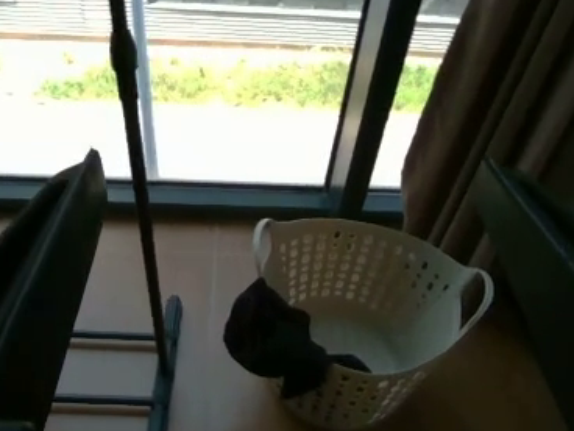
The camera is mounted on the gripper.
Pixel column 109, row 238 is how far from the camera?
Roughly 57.1in from the viewpoint.
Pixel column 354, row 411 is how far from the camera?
Roughly 40.6in from the viewpoint.
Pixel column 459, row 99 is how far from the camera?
Roughly 43.3in from the viewpoint.
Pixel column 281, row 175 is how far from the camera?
Roughly 70.5in from the viewpoint.
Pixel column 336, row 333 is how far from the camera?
Roughly 49.4in from the viewpoint.
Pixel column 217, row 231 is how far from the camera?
Roughly 59.8in from the viewpoint.
